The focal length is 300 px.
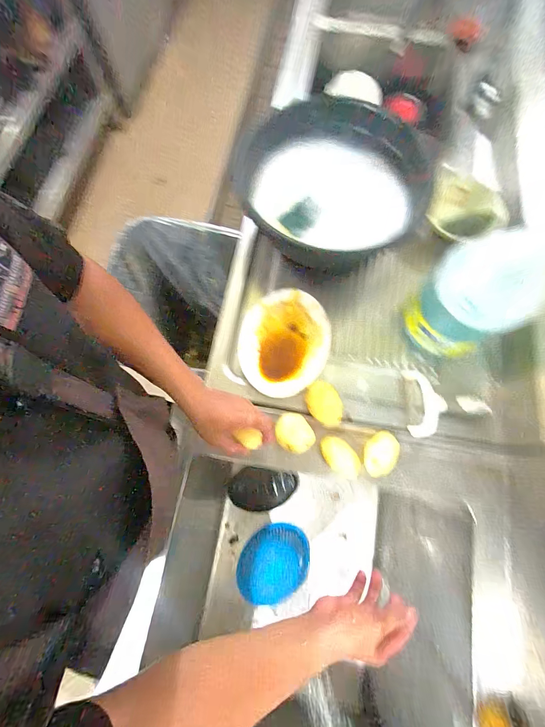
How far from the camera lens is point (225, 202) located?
1.022m

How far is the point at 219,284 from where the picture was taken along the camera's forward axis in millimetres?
1029

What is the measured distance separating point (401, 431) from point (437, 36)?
128.5 centimetres

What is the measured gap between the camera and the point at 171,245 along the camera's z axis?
2.954 ft

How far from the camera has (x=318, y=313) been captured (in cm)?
62.7

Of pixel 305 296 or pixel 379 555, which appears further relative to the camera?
pixel 379 555

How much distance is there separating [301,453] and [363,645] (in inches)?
10.29

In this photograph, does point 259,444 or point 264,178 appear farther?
point 264,178

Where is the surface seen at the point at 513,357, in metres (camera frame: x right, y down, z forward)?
(0.523, -0.013, 0.658)

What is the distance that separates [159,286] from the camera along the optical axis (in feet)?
3.371

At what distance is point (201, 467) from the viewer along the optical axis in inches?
41.31

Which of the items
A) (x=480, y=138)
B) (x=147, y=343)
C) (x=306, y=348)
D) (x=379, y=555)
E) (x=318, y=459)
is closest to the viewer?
(x=147, y=343)

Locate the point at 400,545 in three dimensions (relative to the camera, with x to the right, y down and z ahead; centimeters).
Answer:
(31.0, 44.0, 73.6)

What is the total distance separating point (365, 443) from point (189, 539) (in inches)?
28.62

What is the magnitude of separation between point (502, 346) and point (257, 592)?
3.073ft

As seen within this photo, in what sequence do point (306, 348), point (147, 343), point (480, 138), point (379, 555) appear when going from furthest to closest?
point (480, 138) → point (379, 555) → point (306, 348) → point (147, 343)

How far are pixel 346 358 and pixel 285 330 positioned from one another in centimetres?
13.9

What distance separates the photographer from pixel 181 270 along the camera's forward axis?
982mm

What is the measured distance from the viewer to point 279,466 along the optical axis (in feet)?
1.812

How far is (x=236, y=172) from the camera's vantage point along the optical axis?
2.953 ft

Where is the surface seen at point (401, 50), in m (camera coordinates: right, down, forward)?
(0.424, -1.027, 0.995)

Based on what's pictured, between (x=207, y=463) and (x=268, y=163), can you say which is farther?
(x=207, y=463)

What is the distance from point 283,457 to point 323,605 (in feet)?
0.713
